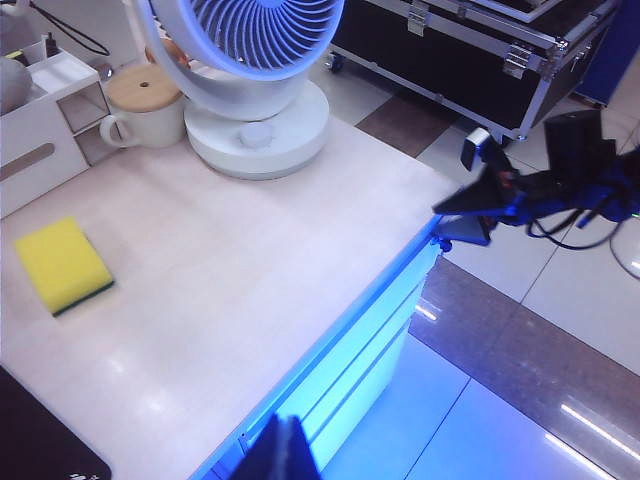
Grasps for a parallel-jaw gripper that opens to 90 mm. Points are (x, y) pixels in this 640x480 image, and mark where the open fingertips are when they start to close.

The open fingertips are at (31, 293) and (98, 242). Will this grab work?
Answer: Yes

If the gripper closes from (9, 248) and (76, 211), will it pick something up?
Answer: No

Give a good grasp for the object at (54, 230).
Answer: [[26, 289], [105, 249]]

